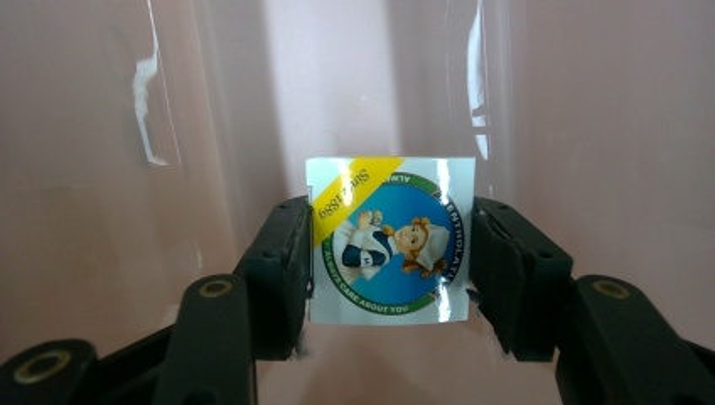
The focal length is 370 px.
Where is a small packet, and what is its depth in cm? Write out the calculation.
Pixel: (390, 203)
Opposite edges: (391, 157), (391, 323)
Apparent span = 323 - 157 = 166 px
Real span: about 4.8 cm
Depth = focal length * real span / apparent span = 370 * 4.8 / 166 = 10.7 cm
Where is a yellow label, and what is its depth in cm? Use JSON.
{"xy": [366, 172], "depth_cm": 10.1}
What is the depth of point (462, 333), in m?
0.196
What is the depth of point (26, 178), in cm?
17.2
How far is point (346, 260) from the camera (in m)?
0.106
